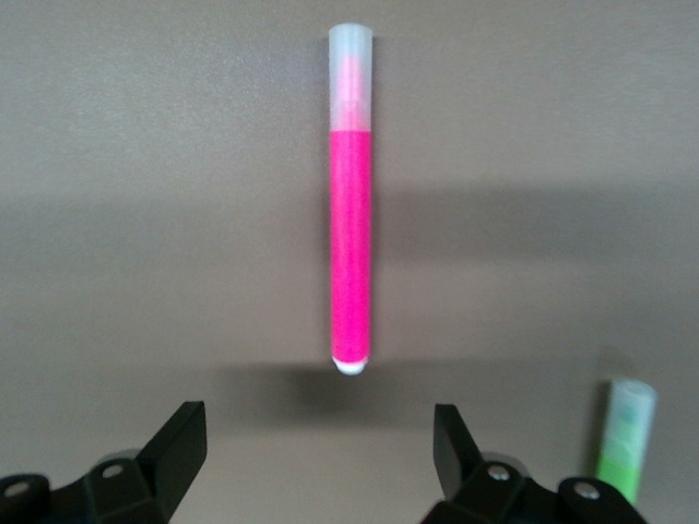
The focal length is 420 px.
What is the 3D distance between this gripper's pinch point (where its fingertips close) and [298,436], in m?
0.040

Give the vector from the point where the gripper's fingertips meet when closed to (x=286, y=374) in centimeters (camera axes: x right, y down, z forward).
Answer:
(-1.8, -1.0, 2.4)

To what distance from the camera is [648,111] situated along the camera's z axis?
0.516 feet

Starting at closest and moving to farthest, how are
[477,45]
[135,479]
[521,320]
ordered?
[135,479] → [477,45] → [521,320]

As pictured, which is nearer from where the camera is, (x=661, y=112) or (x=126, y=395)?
(x=661, y=112)

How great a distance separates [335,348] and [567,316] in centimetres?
9.9

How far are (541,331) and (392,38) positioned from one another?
13.2cm

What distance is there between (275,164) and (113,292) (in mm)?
90

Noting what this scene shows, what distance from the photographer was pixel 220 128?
0.537ft

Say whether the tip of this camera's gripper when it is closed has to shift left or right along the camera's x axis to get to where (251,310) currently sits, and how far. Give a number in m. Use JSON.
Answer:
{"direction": "left", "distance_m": 0.032}

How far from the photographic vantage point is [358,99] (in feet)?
0.510

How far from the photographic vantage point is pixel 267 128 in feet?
0.535

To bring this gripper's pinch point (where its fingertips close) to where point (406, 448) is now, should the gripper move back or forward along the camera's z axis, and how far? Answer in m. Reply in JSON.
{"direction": "forward", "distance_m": 0.031}

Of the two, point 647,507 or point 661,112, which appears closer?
point 661,112

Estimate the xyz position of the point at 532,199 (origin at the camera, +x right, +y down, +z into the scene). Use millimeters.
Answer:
(71, -26, 166)

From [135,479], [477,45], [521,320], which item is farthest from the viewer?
[521,320]

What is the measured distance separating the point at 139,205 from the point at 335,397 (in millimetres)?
117

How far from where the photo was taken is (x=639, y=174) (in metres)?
0.163

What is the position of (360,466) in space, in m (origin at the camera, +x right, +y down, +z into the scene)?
(0.004, 0.096, 0.198)

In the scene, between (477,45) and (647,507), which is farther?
(647,507)

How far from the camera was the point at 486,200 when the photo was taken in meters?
0.167

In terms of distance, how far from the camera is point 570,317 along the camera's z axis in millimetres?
178

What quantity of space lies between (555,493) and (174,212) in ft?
0.528

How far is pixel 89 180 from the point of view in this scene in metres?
0.170

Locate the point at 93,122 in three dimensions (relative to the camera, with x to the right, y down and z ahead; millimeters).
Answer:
(-102, -55, 164)

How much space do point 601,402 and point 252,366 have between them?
0.512 feet

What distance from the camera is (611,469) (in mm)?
188
